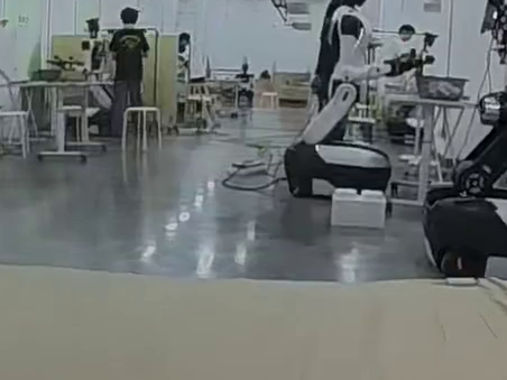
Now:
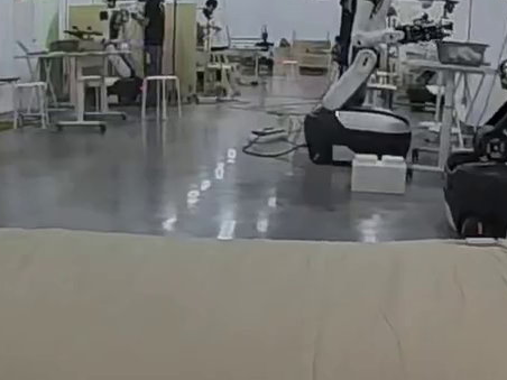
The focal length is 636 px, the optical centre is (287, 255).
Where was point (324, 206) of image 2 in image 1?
[303, 240]
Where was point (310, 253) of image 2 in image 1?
[291, 293]
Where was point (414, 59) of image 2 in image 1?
[393, 93]
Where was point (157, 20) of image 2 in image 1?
[139, 51]
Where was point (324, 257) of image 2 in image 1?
[306, 296]
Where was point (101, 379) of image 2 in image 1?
out of view
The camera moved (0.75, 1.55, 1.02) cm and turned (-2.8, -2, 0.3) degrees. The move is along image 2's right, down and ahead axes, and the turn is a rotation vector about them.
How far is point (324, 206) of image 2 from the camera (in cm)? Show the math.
In image 1: (303, 240)
Lens distortion: small
Without the rotation = (303, 240) rotated by (2.8, 2, -0.3) degrees = (325, 209)
Shift in y = 209 - 206 = 3 px, too small to triangulate
Depth by eye ≈ 319.9 cm
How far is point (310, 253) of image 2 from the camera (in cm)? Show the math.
In image 1: (291, 293)
Lens distortion: small
Without the rotation = (291, 293) rotated by (2.8, 2, -0.3) degrees = (313, 262)
Shift in y = 262 - 253 = 9 px, too small to triangulate
Depth by eye ≈ 96.2 cm
